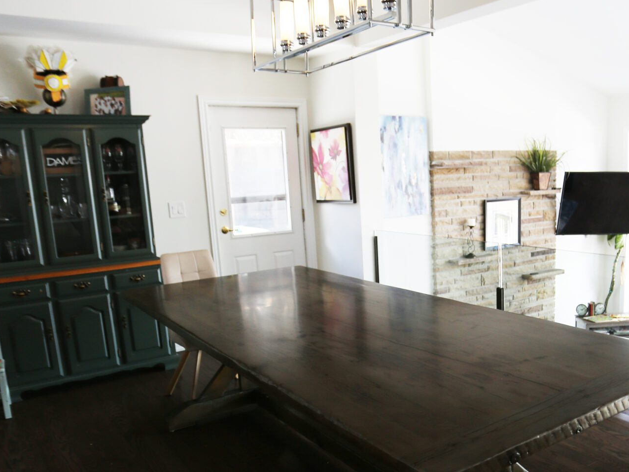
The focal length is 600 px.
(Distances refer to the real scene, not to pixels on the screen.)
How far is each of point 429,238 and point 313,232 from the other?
1.10 m

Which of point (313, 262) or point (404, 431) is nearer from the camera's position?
point (404, 431)

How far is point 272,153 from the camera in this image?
5.41m

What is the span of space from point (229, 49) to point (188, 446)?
10.1ft

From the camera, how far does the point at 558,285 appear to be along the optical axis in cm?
401

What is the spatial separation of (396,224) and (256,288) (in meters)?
1.96

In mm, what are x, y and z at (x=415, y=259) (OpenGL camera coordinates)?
(855, -202, -4996)

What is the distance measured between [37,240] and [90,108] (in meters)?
0.98

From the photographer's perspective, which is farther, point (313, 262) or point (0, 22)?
point (313, 262)

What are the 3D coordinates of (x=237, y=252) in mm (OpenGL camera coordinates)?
(-605, -158, -5283)

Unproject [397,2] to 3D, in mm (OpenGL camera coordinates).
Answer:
(304, 816, -2200)

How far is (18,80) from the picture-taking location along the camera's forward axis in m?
4.57

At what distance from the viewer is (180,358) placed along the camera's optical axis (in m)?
4.61

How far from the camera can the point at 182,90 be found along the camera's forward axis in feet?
16.5

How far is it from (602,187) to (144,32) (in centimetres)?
409

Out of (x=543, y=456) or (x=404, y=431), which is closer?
(x=404, y=431)

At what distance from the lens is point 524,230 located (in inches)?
236

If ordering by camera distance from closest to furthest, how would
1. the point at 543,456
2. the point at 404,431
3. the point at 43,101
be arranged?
the point at 404,431 < the point at 543,456 < the point at 43,101

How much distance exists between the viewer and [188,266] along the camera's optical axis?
14.3 ft

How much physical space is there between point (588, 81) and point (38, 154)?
5.40 meters

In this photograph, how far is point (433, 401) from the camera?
164cm

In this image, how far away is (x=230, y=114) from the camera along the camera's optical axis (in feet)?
17.1

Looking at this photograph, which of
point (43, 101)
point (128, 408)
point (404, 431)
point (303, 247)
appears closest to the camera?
point (404, 431)
